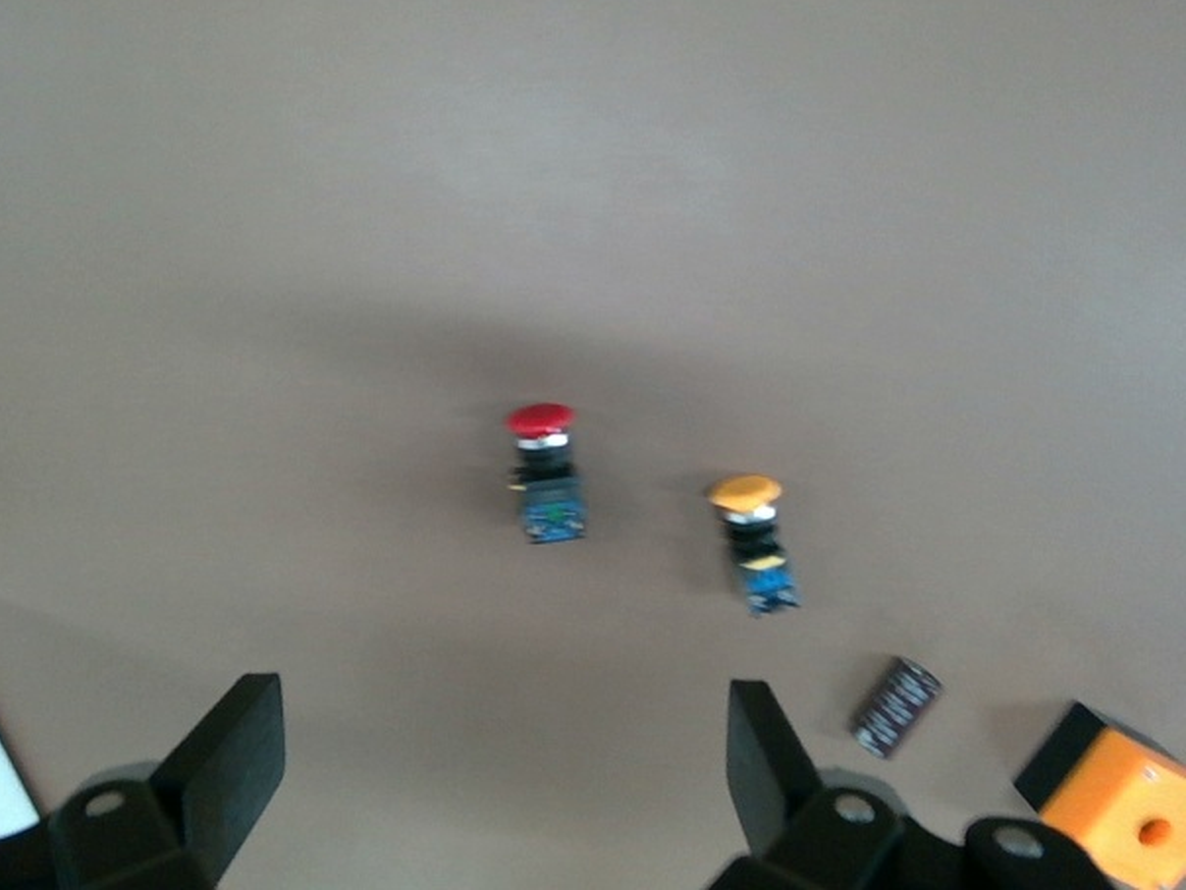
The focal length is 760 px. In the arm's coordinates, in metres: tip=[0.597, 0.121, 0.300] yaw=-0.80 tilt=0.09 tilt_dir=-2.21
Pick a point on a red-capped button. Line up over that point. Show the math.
Red-capped button: at (539, 419)
Going straight down, the gripper lands at: (531, 428)
Error right in the image ≈ 0.004 m
Error up in the image ≈ 0.004 m
Image right, in the arm's axes = (cos(yaw), sin(yaw)) = (cos(-0.80), sin(-0.80)) = (0.697, -0.717)
Image up, in the arm's axes = (-sin(yaw), cos(yaw)) = (0.717, 0.697)
Move = error right · image right + error up · image up = 0.004 · (0.697, -0.717) + 0.004 · (0.717, 0.697) = (0.006, 0.000) m
Goal = tip + move = (0.597, 0.121) + (0.006, 0.000) = (0.603, 0.121) m
Distance to move = √(0.006² + 0.000²) = 0.006 m
Lined up before the move (within 0.02 m)? 0.006 < 0.02, so yes
